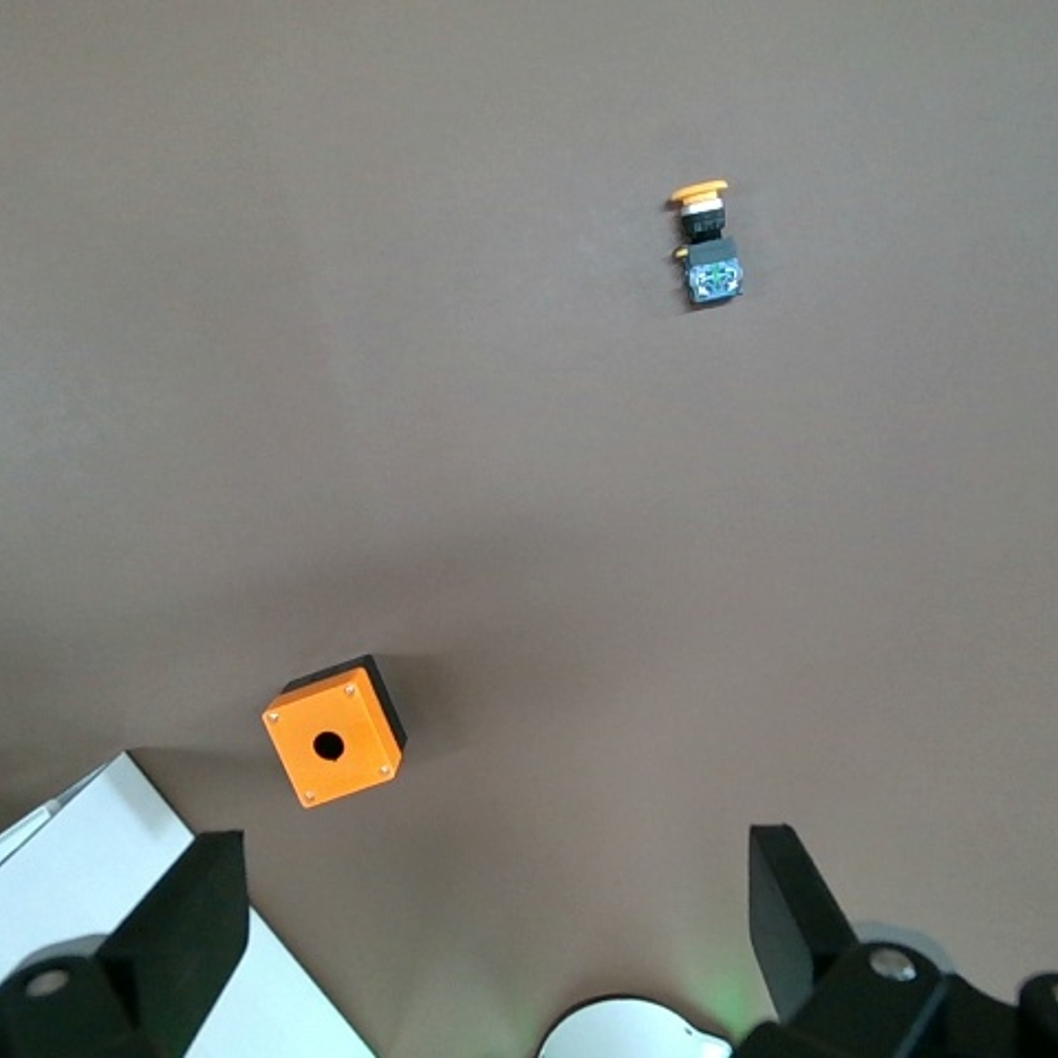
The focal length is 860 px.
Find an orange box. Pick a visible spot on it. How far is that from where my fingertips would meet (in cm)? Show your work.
Where the fingertips would meet: pixel (497, 843), depth ≈ 16.4 cm
Orange box: pixel (336, 728), depth ≈ 59.8 cm
Forward = object depth - fingertip depth = 59.8 - 16.4 = 43.4 cm
Right of the fingertips ≈ -14.2 cm
Down from the fingertips ≈ 7.8 cm
Straight-line distance = √(forward² + right² + down²) = √(43.4² + (-14.2)² + 7.8²) = 46.3 cm
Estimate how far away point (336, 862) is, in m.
0.69
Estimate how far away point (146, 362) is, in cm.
61.2
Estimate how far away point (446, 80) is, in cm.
57.8
